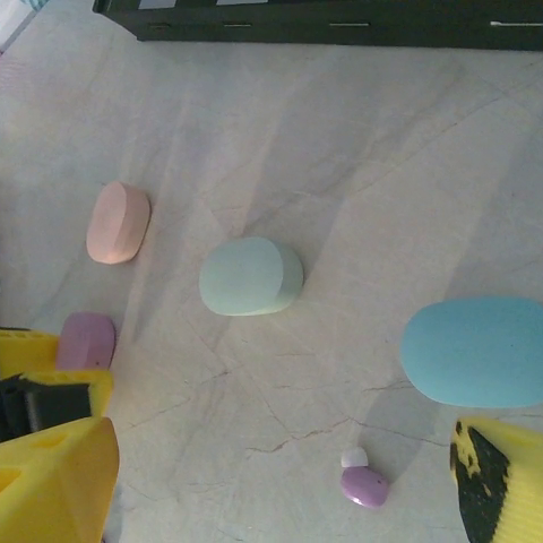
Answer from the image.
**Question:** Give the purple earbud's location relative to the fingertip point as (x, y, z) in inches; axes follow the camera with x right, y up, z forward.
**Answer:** (1.5, -2.3, 4.0)

